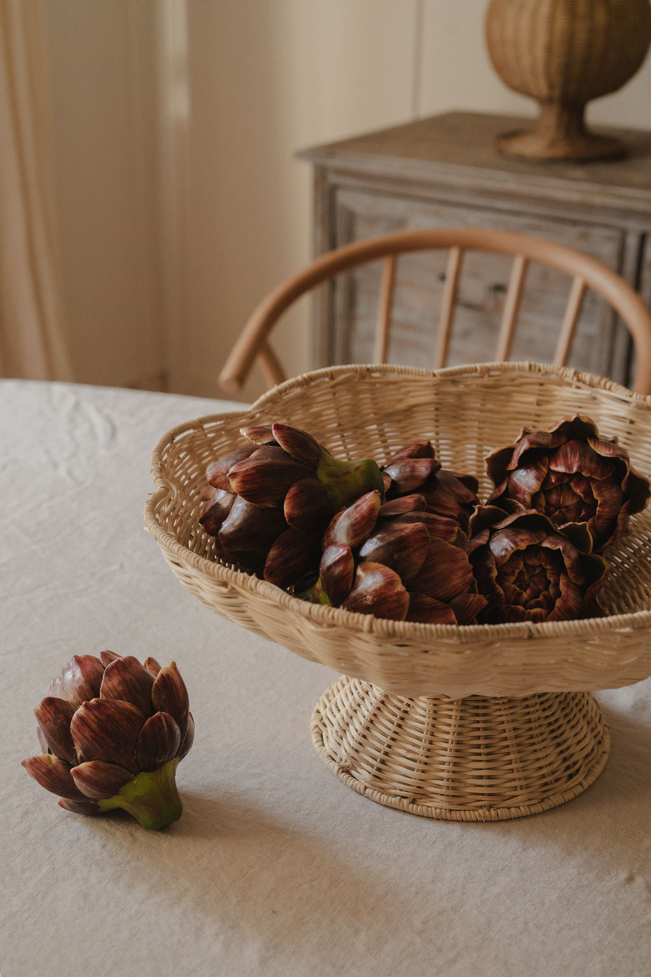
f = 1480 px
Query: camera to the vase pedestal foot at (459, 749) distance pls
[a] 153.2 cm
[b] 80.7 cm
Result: b
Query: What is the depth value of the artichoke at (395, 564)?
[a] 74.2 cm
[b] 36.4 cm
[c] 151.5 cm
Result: a
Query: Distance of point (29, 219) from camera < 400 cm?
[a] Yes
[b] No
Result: a
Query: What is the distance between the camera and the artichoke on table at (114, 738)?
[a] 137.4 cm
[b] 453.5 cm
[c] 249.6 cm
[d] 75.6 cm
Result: d
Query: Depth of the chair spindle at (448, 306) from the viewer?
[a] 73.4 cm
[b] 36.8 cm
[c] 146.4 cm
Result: c
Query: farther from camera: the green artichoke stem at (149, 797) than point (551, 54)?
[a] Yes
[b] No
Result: b
